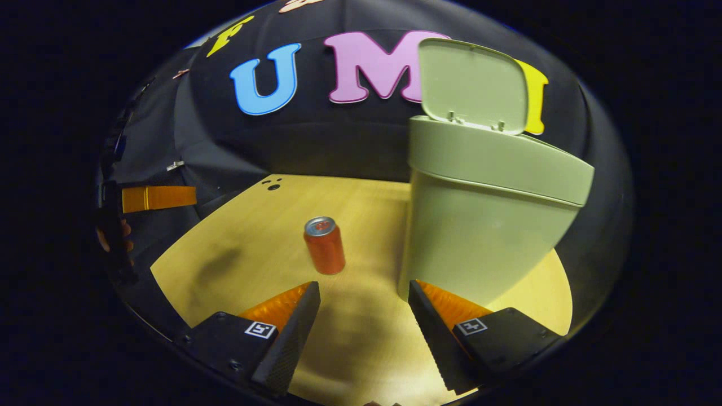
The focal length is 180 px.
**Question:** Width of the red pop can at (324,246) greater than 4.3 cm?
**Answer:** Yes

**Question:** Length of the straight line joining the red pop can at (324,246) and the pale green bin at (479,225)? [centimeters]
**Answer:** 22.9 cm

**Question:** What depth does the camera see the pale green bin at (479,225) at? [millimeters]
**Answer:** 129 mm

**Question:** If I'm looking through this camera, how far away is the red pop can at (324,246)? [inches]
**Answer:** 11.2 in

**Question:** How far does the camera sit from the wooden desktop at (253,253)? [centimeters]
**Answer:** 37.8 cm

